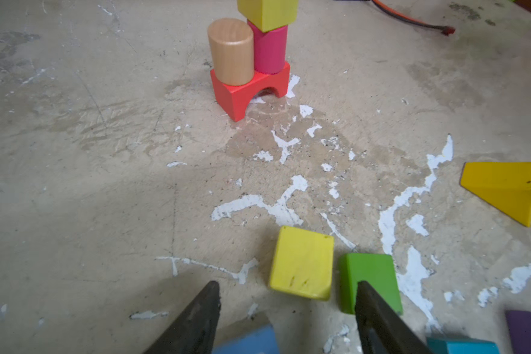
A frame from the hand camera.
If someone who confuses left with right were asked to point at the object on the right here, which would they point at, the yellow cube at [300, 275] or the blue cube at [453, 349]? The yellow cube.
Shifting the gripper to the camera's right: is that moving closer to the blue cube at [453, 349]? Yes.
